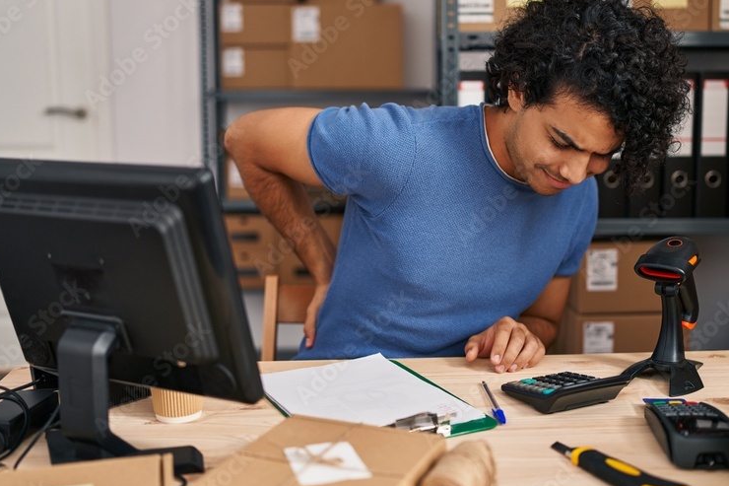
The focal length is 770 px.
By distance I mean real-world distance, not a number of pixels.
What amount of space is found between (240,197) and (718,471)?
231 centimetres

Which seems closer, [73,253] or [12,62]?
[73,253]

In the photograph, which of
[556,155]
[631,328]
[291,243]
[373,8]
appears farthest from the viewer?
[373,8]

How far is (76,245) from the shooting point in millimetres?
802

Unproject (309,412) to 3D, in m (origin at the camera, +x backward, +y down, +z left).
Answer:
(-0.98, 0.21, 0.07)

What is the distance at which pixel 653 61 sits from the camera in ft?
3.90

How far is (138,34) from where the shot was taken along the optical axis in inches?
126

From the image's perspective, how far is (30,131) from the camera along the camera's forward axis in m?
3.15

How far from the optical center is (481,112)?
4.58ft

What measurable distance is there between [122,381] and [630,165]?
88 centimetres

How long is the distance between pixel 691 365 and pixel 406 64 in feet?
7.60

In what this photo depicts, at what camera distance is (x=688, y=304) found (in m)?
1.12

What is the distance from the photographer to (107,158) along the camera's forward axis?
3210 mm

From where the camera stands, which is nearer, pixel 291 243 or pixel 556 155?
pixel 556 155

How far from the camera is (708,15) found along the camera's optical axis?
202cm

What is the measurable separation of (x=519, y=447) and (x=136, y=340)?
0.44 metres

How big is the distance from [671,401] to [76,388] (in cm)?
72

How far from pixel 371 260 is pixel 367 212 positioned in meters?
0.09

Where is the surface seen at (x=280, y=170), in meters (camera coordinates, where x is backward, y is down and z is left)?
(-1.47, -0.14, 0.16)

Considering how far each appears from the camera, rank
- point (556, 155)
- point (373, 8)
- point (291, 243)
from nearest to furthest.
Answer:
point (556, 155) < point (291, 243) < point (373, 8)

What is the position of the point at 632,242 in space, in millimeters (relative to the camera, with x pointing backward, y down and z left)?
(-2144, -3, -757)

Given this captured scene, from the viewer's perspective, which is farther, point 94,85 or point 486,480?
point 94,85

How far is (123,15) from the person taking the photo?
318 centimetres
